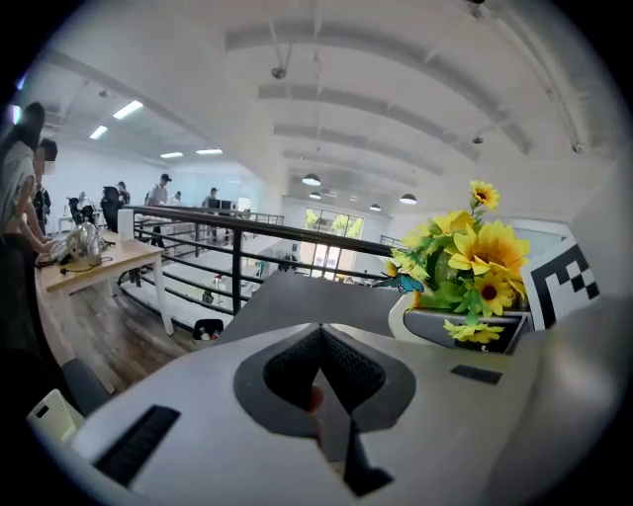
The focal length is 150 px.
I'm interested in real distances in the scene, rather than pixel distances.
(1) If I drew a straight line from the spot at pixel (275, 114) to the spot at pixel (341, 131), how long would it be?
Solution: Looks like 183.8 cm.
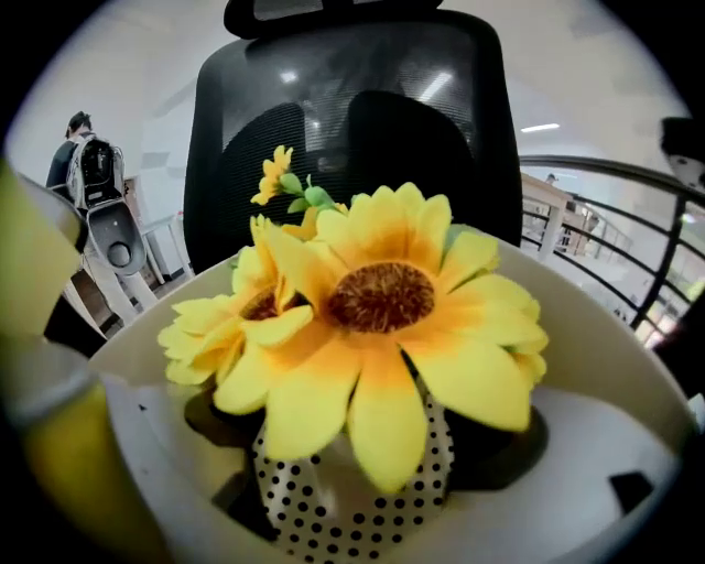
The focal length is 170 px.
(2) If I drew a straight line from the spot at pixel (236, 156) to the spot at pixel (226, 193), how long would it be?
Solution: Looks like 5.4 cm.
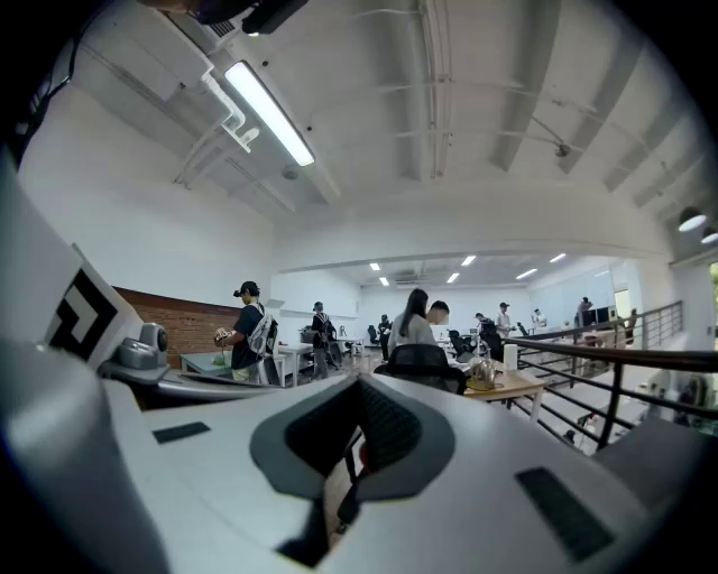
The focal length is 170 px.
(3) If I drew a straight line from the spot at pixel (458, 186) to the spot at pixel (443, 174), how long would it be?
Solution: Looks like 28.5 cm.
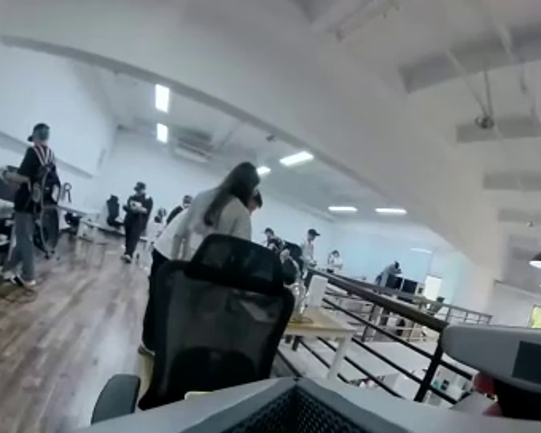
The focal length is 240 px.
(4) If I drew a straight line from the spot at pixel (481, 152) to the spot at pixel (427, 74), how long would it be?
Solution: Looks like 198.5 cm.
